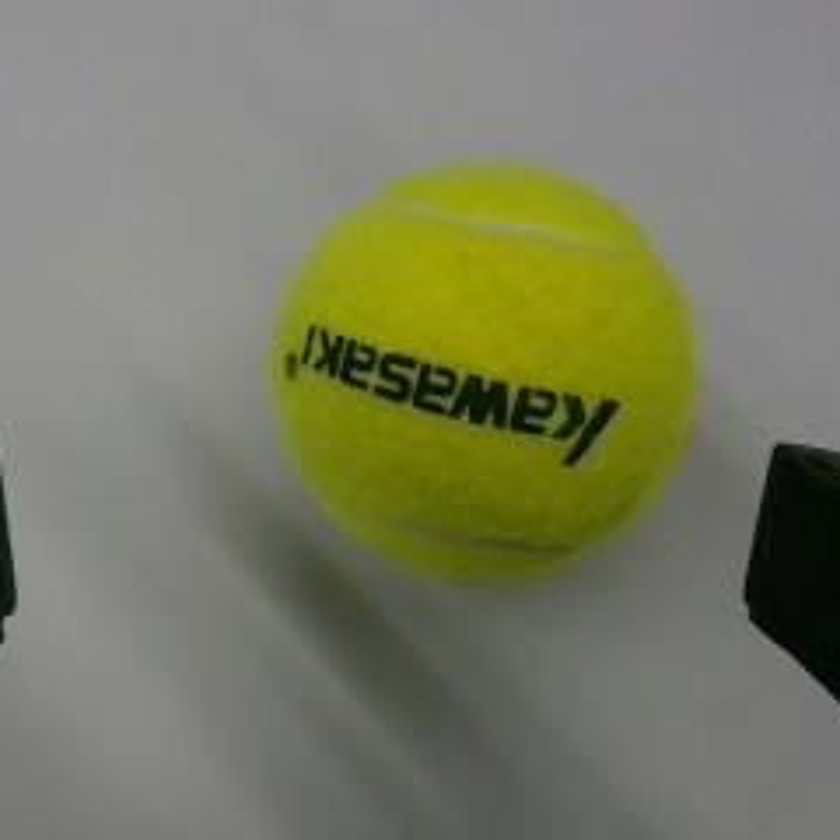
> Distance of the tennis ball located at (481,369) from the lens in centimetres? A rough figure will do. Digits only.
10
